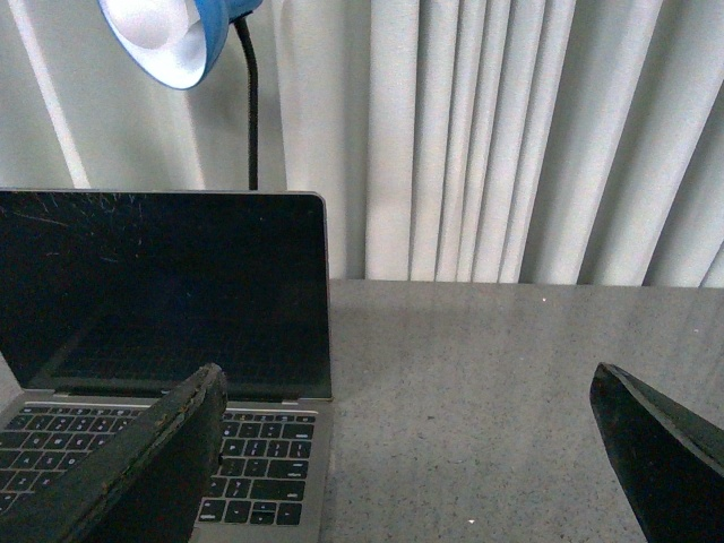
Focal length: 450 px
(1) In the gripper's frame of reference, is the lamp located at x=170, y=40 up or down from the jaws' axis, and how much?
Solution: up by 2 inches
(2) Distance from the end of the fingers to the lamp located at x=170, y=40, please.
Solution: 14 inches
